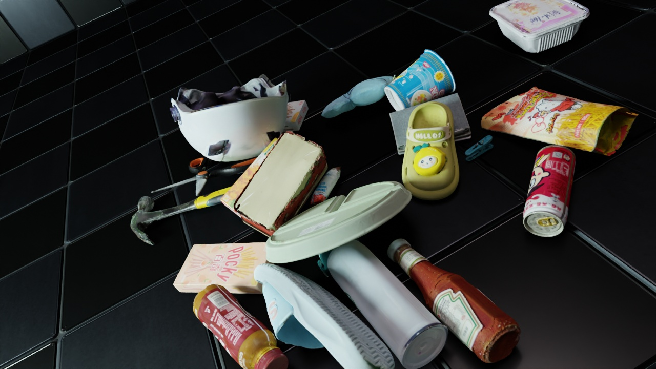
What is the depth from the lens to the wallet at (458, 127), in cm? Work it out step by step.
Opposite edges: (393, 132), (465, 115)
True span parallel to the image plane ~ 13.5 cm
Span in pixels = sqrt((465 - 393)**2 + (132 - 115)**2) = 74 px
Focal length ~ 470 px
Distance = focal length * true span / span in pixels = 470 * 13.5 / 74 = 85.7 cm
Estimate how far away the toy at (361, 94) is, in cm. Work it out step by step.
Opposite edges: (321, 115), (392, 77)
True span parallel to the image plane ~ 16.8 cm
Span in pixels = sqrt((392 - 321)**2 + (115 - 77)**2) = 81 px
Distance = focal length * true span / span in pixels = 470 * 16.8 / 81 = 97.5 cm
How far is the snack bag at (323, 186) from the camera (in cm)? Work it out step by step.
Opposite edges: (337, 167), (313, 205)
True span parallel to the image plane ~ 7.8 cm
Span in pixels = sqrt((337 - 313)**2 + (205 - 167)**2) = 45 px
Distance = focal length * true span / span in pixels = 470 * 7.8 / 45 = 81.5 cm
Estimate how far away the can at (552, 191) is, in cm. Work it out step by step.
Opposite edges: (559, 146), (540, 236)
True span parallel to the image plane ~ 12.8 cm
Span in pixels = sqrt((559 - 540)**2 + (236 - 146)**2) = 92 px
Distance = focal length * true span / span in pixels = 470 * 12.8 / 92 = 65.4 cm
